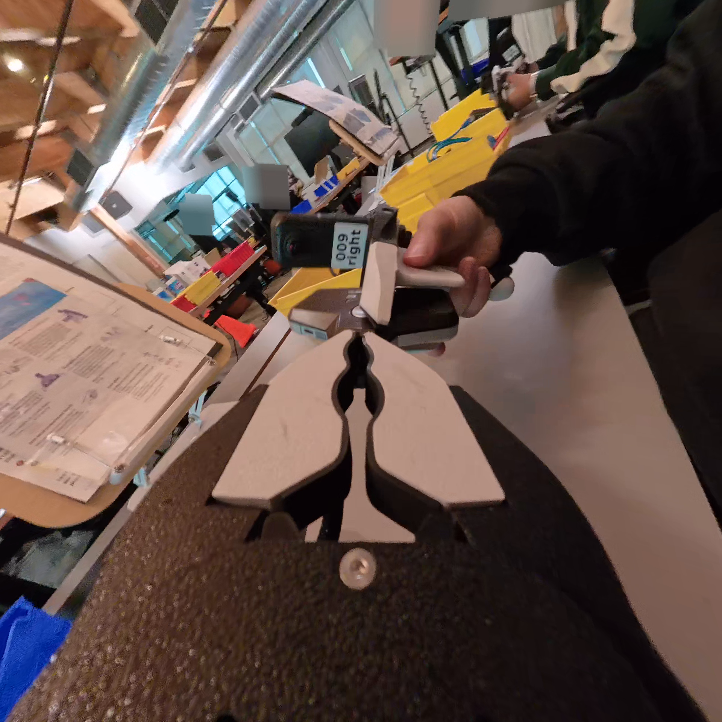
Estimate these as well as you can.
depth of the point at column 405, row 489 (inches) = 2.6
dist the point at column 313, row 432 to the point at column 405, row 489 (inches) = 1.1
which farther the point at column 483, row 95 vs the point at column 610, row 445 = point at column 483, row 95
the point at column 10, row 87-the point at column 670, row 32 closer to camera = point at column 670, row 32
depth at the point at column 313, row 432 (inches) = 3.1
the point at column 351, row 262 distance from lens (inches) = 11.0
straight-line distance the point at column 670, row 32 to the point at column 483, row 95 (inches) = 25.6
